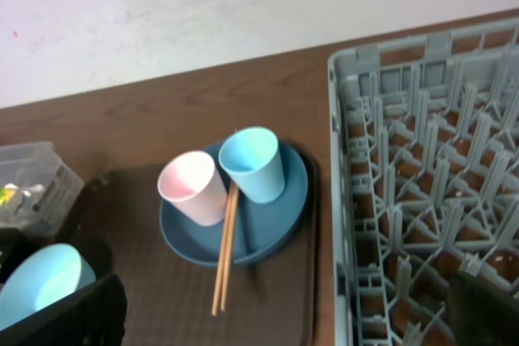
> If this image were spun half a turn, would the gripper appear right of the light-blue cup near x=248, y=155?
no
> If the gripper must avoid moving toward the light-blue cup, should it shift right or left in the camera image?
right
